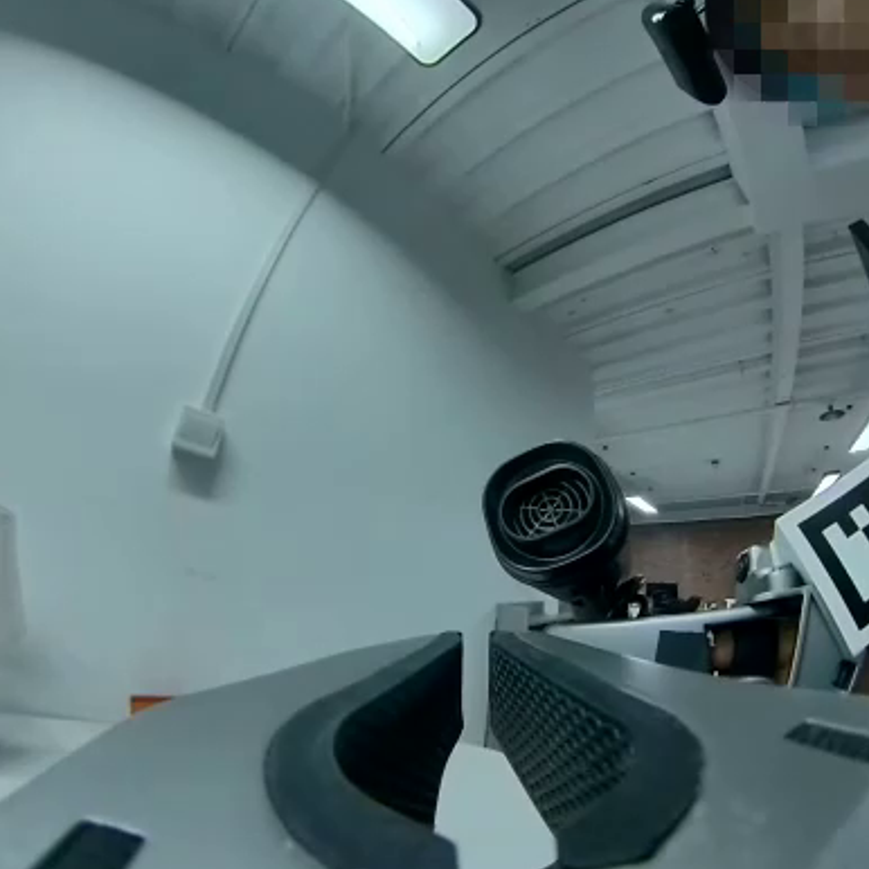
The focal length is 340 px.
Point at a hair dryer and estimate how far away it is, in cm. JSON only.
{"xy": [550, 514], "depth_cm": 16.3}
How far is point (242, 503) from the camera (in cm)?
61.8
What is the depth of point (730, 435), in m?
3.124
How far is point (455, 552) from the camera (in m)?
1.078
